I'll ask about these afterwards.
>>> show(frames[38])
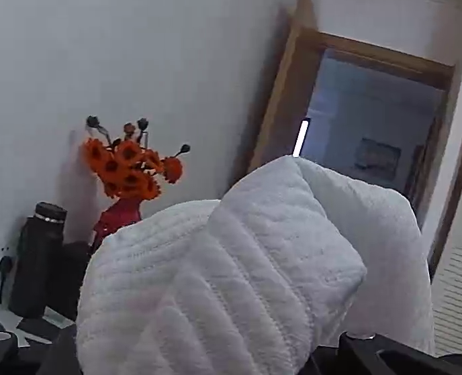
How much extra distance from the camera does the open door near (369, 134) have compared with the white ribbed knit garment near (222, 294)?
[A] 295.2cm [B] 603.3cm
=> A
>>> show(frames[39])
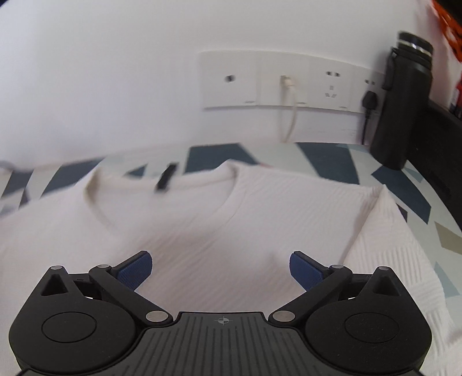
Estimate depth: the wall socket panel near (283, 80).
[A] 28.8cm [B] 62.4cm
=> A
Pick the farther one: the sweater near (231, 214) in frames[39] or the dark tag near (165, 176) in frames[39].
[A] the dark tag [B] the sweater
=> A
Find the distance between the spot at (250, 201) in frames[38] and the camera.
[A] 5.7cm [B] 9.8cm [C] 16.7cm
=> B
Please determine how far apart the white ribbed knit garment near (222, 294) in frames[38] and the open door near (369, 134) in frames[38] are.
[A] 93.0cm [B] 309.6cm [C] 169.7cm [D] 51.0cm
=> B
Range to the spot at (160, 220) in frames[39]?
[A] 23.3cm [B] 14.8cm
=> A
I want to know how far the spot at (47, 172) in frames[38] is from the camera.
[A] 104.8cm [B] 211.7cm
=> A
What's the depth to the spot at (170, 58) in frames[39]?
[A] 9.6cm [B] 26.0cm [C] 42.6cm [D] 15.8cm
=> B
